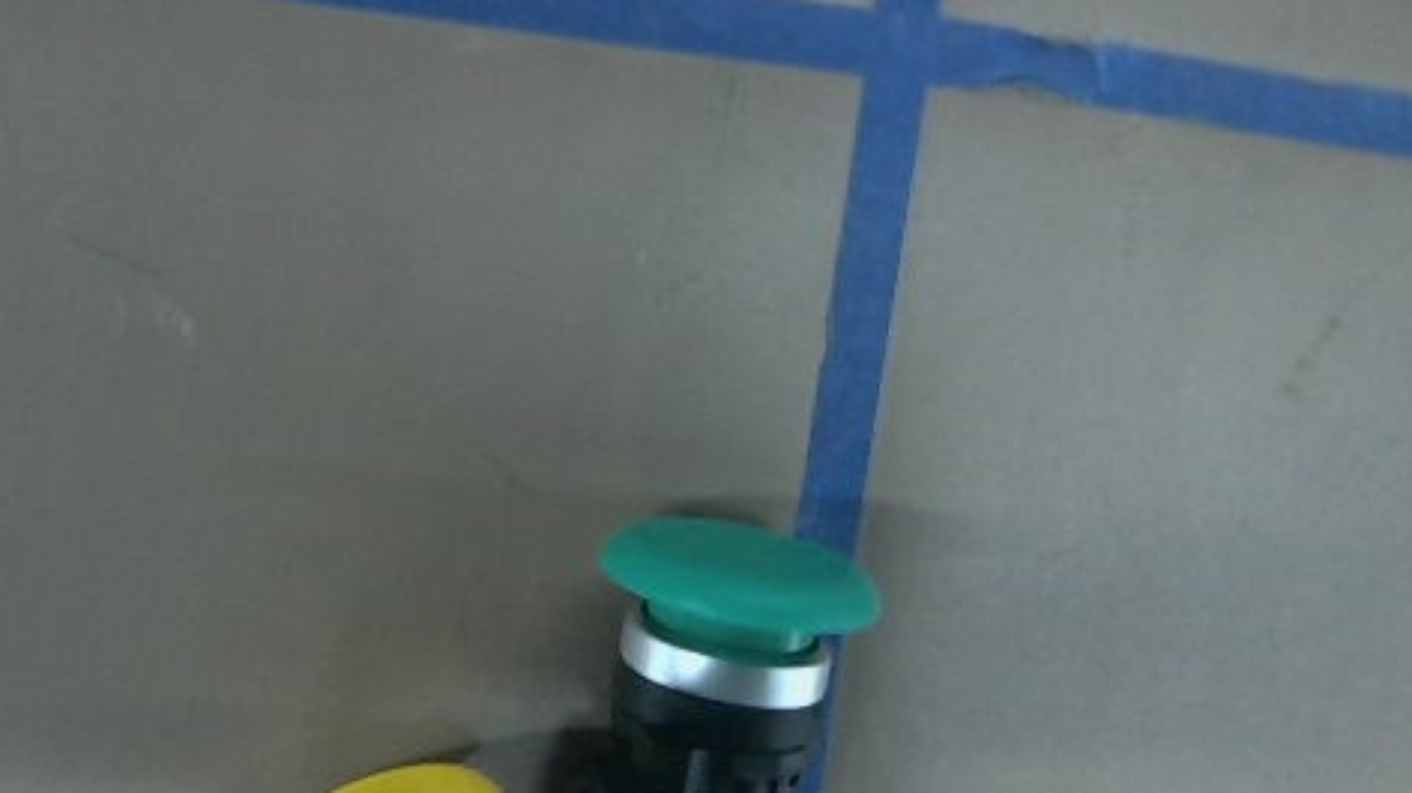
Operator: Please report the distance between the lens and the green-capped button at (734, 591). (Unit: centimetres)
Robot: 17.9
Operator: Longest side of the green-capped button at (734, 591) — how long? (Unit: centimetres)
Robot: 3.7
